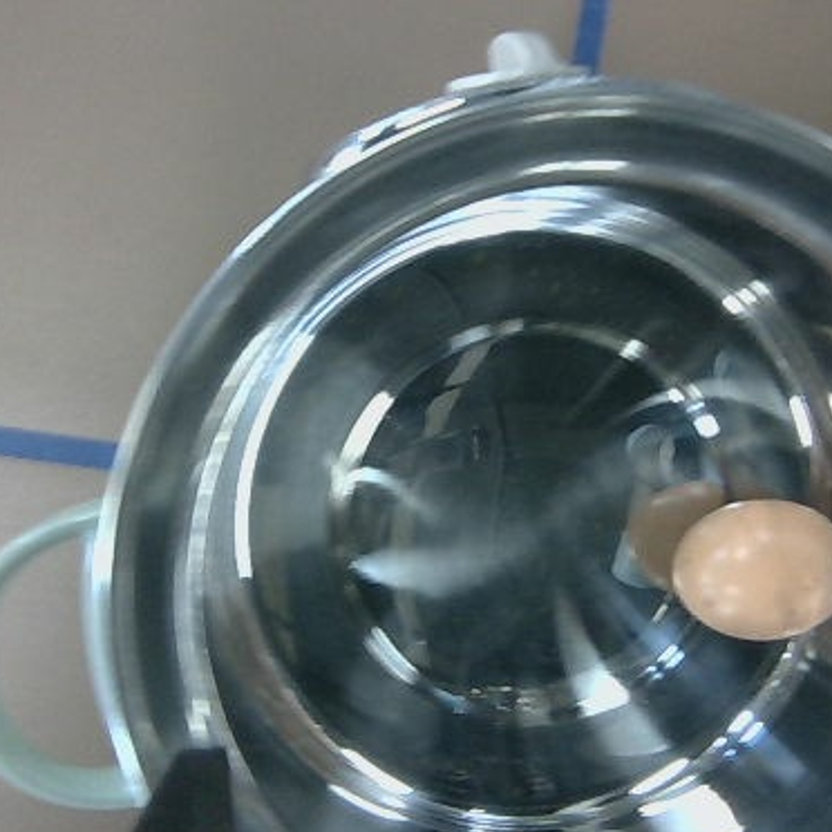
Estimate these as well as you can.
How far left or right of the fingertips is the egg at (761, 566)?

right by 7.9 centimeters

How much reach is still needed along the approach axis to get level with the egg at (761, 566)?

15.1 centimeters

